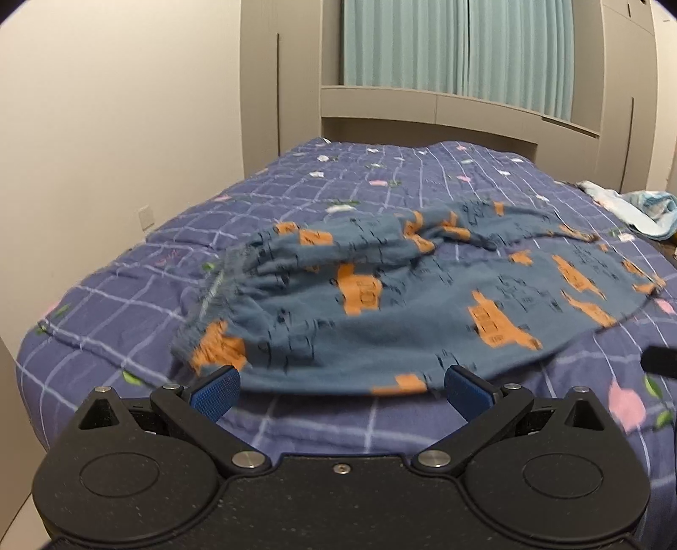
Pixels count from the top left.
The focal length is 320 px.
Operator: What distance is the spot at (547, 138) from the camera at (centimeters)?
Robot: 145.9 centimeters
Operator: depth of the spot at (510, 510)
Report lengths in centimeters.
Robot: 4.0 centimeters
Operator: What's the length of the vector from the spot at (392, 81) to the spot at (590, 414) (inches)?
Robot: 93.5 inches
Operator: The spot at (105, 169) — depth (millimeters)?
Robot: 908 millimeters
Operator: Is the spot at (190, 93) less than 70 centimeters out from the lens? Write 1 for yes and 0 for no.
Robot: 0
